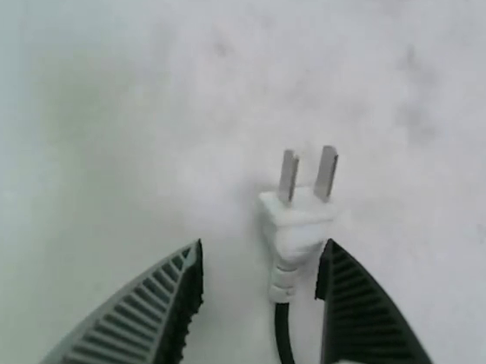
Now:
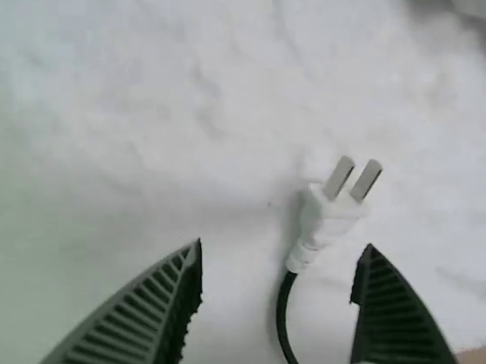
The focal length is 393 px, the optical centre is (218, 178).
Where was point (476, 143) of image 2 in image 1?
out of view
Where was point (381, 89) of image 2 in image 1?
out of view
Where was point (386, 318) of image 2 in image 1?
on the gripper
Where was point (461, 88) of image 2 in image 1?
out of view
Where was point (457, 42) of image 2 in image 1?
out of view
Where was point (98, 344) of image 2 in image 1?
on the gripper
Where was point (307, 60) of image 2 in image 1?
out of view
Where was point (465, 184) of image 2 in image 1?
out of view
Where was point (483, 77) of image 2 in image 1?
out of view
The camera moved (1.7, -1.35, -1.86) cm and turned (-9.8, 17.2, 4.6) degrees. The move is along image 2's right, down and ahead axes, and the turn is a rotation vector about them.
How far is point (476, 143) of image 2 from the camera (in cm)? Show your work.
Same point in image 1: out of view, so can't triangulate
Estimated depth ≈ 14.4 cm
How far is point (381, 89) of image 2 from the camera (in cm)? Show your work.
Same point in image 1: out of view, so can't triangulate
Estimated depth ≈ 13.5 cm
